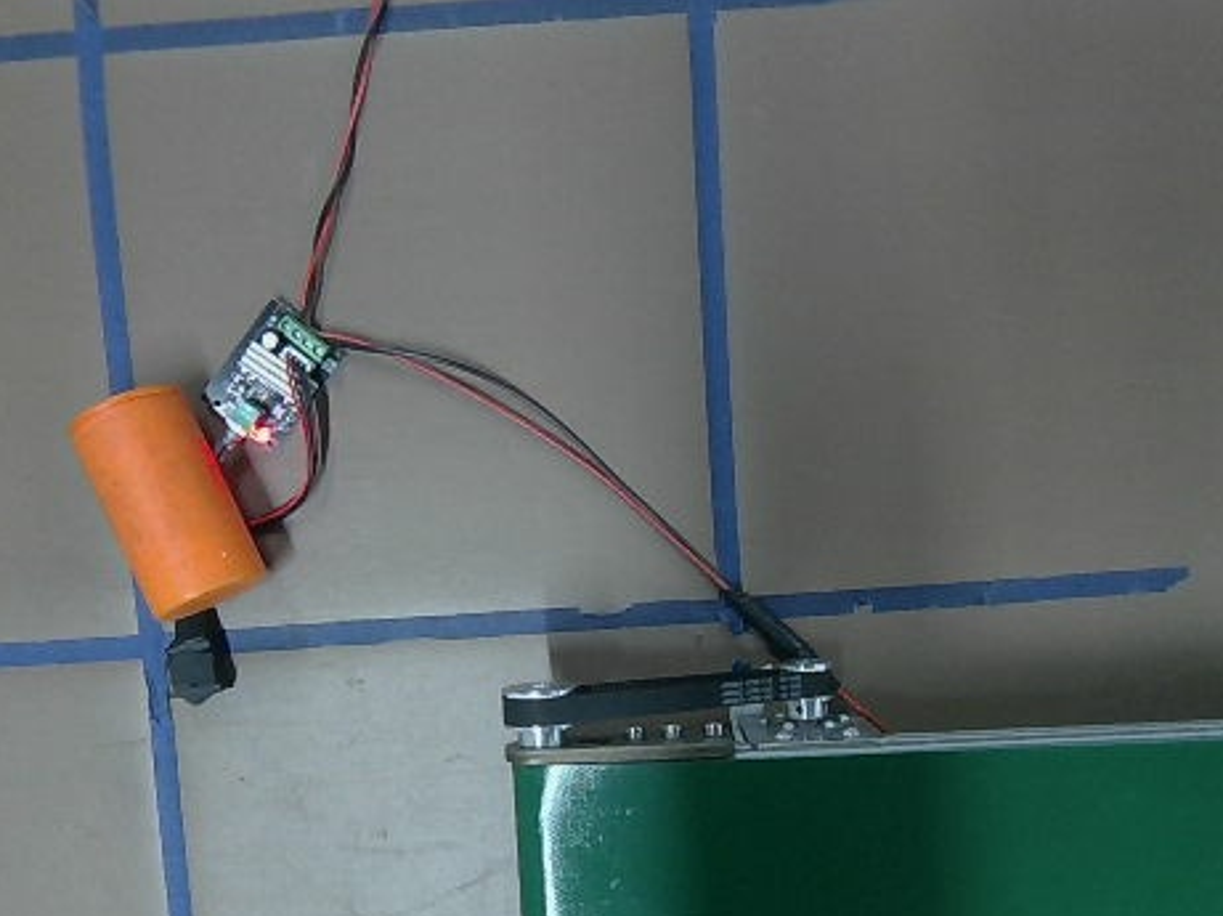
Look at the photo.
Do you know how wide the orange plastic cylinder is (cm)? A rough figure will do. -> 4 cm
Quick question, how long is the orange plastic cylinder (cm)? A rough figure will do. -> 8 cm
